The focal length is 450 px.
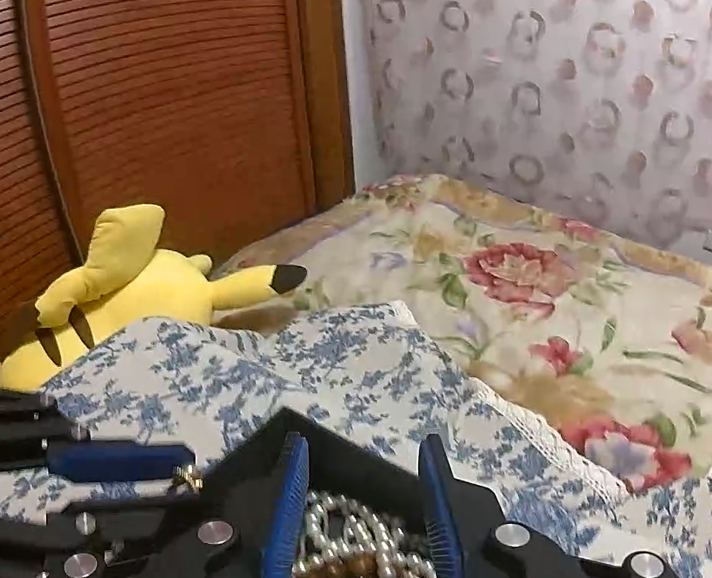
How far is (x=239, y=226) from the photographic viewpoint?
1157mm

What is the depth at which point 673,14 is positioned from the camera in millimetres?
1158

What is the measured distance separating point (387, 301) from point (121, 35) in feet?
2.602

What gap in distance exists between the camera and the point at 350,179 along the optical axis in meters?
2.311

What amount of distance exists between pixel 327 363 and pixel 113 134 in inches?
25.23

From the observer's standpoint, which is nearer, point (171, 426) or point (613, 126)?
point (171, 426)

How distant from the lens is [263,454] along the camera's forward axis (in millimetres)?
224

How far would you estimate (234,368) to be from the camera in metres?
0.349

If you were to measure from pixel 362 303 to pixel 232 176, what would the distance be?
1.626ft

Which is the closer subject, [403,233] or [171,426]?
[171,426]

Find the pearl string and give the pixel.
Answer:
(357, 527)

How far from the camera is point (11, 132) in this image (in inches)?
24.81

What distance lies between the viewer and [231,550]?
6.8cm

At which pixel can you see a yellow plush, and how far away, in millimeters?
(123, 290), 626 millimeters

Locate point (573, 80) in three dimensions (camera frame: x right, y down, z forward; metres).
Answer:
(0.871, -0.878, 1.553)

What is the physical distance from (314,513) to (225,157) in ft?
3.291

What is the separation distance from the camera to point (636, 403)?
2.016 feet

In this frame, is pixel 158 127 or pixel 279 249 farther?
pixel 279 249

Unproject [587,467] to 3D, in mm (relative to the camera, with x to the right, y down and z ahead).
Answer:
(307, 229, 505)
